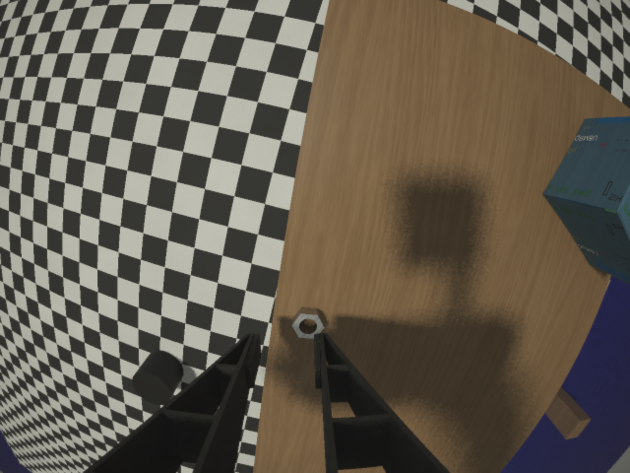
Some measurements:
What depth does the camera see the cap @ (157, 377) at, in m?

approx. 0.130 meters

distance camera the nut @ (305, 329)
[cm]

approx. 14.2 centimeters

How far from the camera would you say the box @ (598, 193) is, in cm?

approx. 9.4 centimeters

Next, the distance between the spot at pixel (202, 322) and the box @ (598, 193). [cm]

approx. 19.6 centimeters

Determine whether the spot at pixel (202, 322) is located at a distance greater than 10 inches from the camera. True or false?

false

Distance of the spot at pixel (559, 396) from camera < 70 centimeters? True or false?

false

